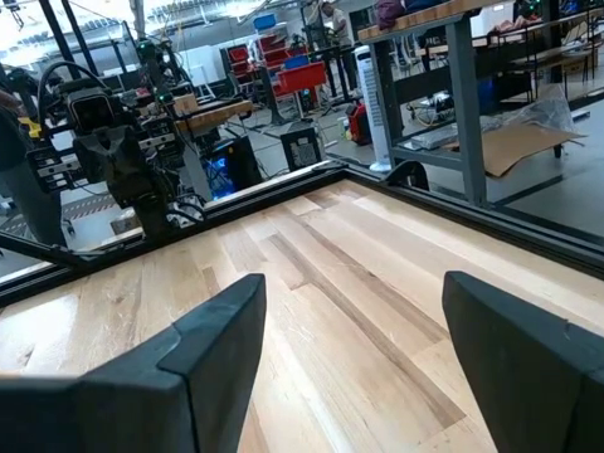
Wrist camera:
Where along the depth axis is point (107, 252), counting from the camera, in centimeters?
74.4 centimeters
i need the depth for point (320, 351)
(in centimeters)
36.8 centimeters
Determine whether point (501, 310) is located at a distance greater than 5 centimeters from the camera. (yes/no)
yes
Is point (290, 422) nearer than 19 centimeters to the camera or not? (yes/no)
no
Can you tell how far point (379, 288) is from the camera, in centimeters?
43.2 centimeters
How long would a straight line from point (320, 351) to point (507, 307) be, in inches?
11.9 inches
